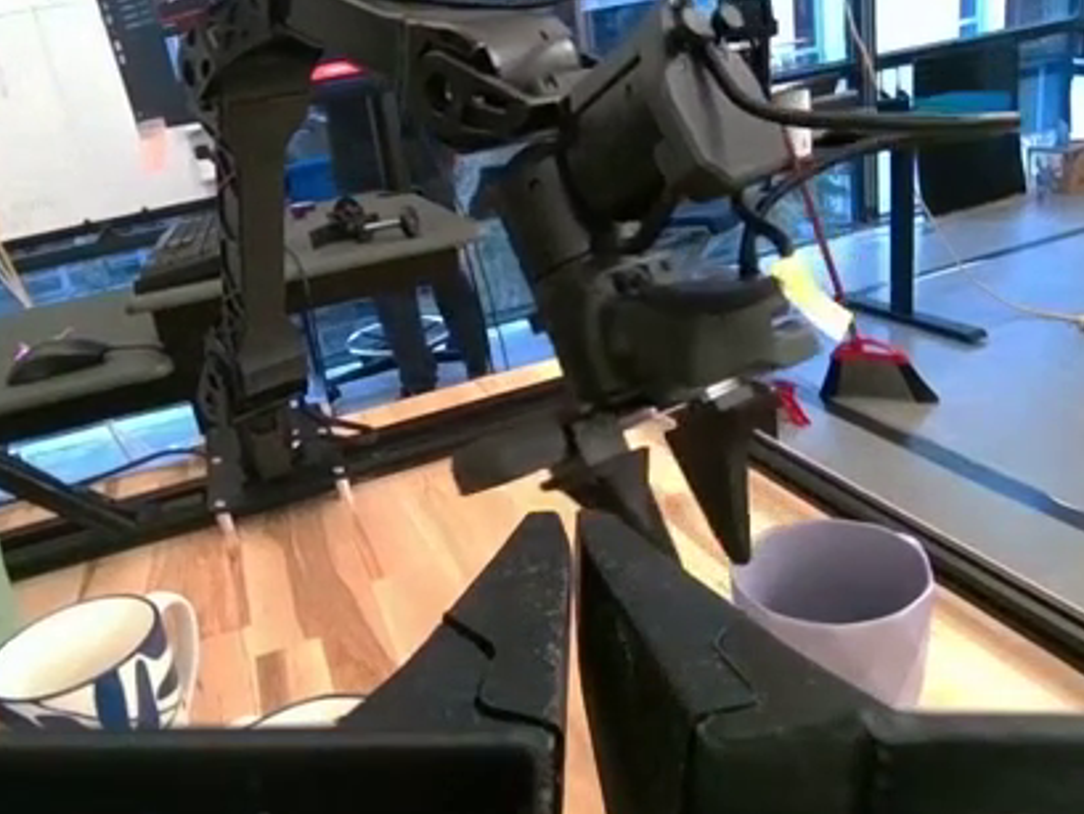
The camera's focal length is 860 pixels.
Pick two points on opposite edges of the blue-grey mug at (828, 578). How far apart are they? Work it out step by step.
True size ≈ 8.9 cm
Opposite edges: (755, 536), (929, 638)
Size in pixels = √((929 - 755)² + (638 - 536)²) = 202 px
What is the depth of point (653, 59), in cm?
33.1
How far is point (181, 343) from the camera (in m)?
1.070
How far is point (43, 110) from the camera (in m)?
2.957
